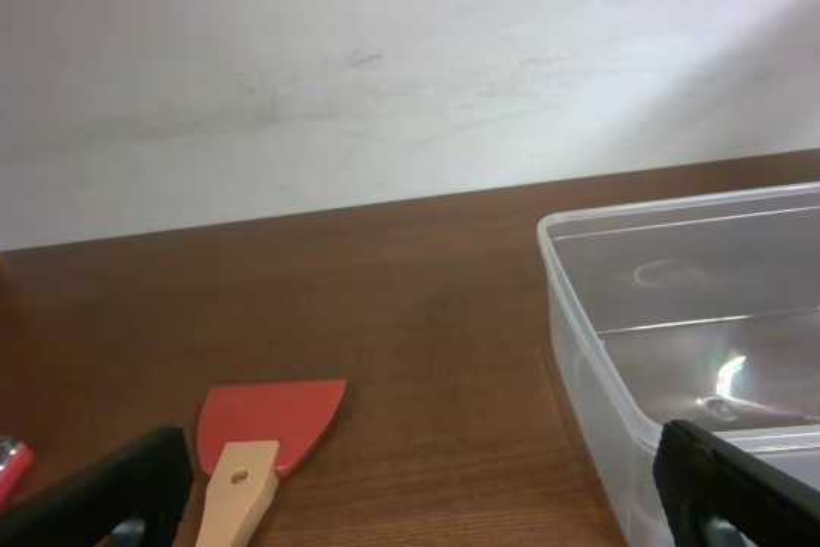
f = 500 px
In this photo, the way the container seen at (731, 295) must go, left or right, to reach the screwed cream handle is left.
Vertical direction in the photo, the container seen at (731, 295) to the screwed cream handle: down.
